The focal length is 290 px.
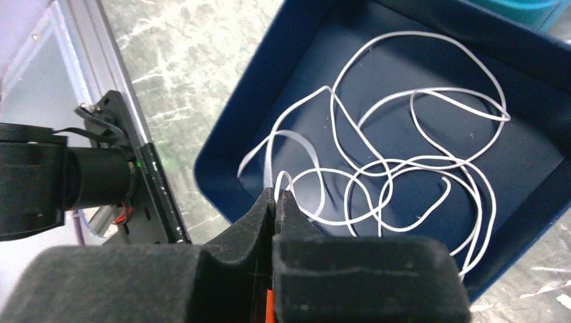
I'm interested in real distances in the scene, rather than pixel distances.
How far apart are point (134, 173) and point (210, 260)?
0.313m

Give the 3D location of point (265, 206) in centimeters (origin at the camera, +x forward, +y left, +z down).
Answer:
(11.5, 1.0, 1.8)

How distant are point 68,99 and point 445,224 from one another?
46.9cm

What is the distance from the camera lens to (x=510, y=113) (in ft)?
0.585

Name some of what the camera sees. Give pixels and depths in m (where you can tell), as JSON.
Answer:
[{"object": "white cable", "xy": [378, 163]}, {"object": "dark blue tray", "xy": [232, 137], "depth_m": 0.231}]

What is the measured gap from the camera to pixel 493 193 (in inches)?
7.14

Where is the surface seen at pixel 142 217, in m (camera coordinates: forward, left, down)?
(0.311, 0.159, 0.062)

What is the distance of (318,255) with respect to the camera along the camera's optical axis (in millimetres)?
33

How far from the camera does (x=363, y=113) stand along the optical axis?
218mm

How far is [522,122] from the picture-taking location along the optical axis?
0.576ft

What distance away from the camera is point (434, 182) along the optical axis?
0.197 meters

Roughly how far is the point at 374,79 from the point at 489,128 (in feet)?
0.269

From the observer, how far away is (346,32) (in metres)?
0.224

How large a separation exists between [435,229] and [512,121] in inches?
3.26

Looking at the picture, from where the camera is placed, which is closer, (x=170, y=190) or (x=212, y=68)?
(x=212, y=68)

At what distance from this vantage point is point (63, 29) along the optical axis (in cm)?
39.6

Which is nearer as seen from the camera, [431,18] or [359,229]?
[431,18]

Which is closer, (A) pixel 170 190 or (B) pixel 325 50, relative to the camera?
(B) pixel 325 50
